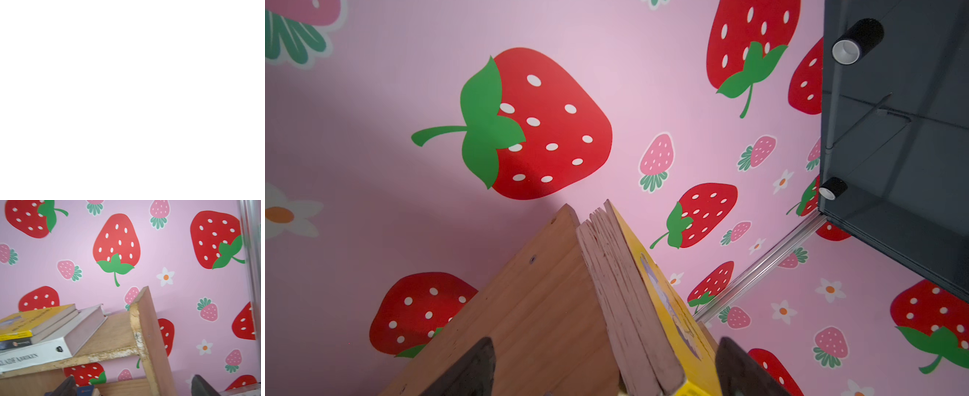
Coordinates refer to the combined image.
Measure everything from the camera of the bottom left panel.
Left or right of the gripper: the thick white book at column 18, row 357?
Left.

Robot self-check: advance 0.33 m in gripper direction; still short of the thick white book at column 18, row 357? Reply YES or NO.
NO.

